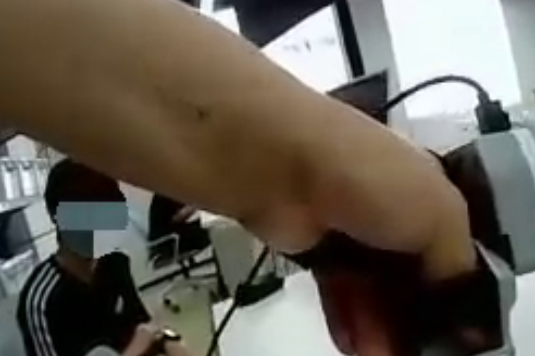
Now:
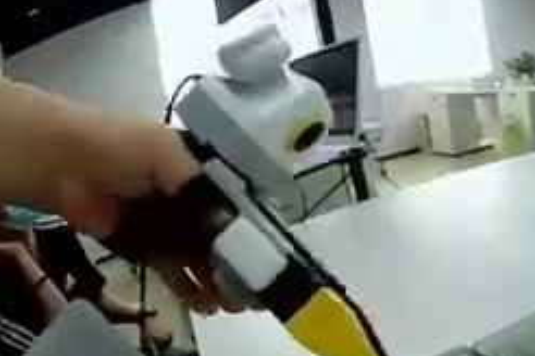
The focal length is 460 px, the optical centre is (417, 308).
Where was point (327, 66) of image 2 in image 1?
[357, 98]
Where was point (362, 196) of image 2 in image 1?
hidden
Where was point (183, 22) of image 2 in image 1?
hidden
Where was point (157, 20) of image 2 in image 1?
hidden
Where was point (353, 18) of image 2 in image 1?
[381, 50]
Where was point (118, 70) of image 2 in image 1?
hidden
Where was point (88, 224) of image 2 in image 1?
moved
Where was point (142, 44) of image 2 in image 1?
hidden
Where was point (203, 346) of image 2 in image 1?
out of view
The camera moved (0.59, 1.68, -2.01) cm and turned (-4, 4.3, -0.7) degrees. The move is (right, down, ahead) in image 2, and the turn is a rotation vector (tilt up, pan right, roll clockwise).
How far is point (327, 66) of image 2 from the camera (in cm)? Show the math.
Match in image 1: (357, 98)
Lens distortion: too large to triangulate
Depth ≈ 94.0 cm
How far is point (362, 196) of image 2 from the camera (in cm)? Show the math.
Match in image 1: hidden, so can't triangulate
Depth ≈ 112.9 cm
